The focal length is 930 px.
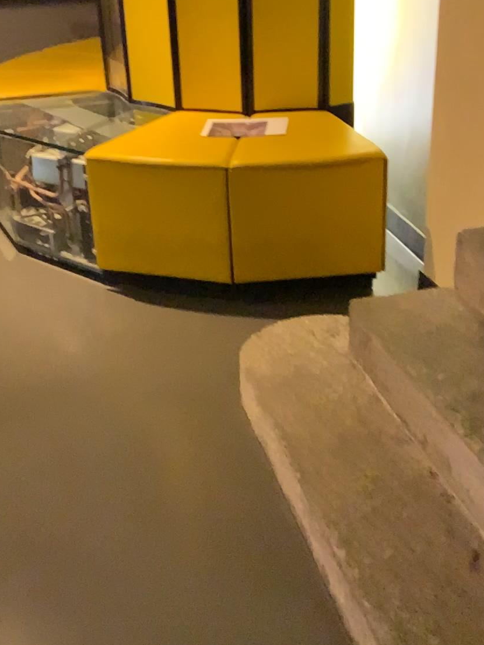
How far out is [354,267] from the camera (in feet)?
10.3

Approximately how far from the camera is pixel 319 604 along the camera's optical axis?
1.89 metres

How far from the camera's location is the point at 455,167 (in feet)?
8.88

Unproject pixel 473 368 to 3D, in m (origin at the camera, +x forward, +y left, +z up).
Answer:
(2.11, -0.52, -0.10)

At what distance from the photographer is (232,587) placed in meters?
1.95

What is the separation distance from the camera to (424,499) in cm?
195

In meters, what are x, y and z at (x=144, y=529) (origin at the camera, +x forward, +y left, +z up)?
(2.13, 0.22, -0.47)

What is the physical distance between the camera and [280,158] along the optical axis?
116 inches

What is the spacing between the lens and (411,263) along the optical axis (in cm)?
341

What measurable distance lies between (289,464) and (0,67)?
107 inches

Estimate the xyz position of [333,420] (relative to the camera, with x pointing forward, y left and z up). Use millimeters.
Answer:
(2239, -219, -236)

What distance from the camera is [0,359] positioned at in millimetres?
2851

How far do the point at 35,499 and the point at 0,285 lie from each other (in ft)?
4.21

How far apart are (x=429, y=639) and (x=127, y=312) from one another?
177cm

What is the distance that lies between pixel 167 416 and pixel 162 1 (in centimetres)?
170

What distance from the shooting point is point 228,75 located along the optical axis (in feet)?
11.2

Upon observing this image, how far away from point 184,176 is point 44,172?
725 millimetres

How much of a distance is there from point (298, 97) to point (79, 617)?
2170 millimetres
